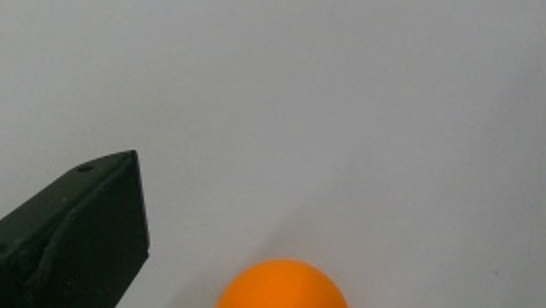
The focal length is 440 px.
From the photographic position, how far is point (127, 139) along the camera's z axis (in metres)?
0.185

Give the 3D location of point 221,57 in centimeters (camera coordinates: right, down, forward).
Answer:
(-2.5, -4.8, 21.9)

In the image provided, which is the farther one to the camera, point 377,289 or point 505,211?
point 505,211

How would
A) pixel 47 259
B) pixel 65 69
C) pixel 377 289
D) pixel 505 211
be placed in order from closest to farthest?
pixel 47 259, pixel 377 289, pixel 505 211, pixel 65 69

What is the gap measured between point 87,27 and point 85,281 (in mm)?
182

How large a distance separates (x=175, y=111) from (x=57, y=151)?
0.160 ft

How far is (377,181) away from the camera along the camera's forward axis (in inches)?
7.19

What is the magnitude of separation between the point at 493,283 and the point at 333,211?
0.067 m

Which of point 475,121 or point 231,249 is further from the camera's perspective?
point 475,121

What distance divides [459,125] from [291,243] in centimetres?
10.7

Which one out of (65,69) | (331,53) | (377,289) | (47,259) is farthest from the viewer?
(331,53)

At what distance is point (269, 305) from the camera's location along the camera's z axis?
0.363ft

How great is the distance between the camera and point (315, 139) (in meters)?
0.194

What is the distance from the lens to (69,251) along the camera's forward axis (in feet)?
0.229

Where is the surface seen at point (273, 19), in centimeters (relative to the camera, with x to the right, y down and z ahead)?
(0.1, -7.5, 24.2)

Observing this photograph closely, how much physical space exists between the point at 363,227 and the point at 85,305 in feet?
0.380

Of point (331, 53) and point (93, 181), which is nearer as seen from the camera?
point (93, 181)

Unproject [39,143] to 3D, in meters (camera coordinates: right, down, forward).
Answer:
(-0.092, -0.004, 0.180)

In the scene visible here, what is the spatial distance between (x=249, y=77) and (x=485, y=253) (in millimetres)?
132

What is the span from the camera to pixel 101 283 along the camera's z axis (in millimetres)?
79

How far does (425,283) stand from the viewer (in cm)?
15.7

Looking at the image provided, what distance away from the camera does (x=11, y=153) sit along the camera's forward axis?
0.576 feet

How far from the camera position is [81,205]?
0.074 metres
